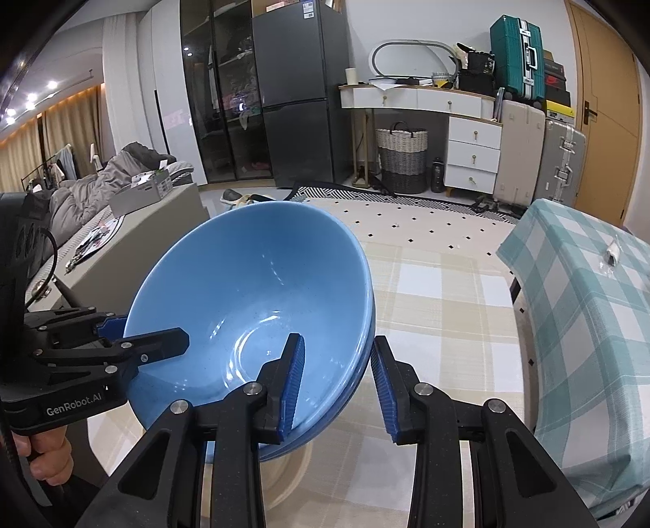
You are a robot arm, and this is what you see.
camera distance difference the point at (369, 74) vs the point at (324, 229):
1.21 m
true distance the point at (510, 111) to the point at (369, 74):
1.04 m
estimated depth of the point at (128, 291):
0.41 m
